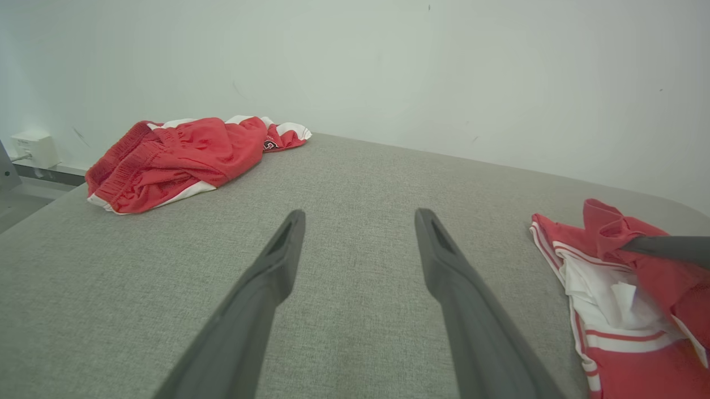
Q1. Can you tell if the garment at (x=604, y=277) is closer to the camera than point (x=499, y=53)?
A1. yes

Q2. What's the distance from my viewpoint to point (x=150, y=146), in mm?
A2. about 268 millimeters

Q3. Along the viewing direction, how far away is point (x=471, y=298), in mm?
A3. about 69 millimeters

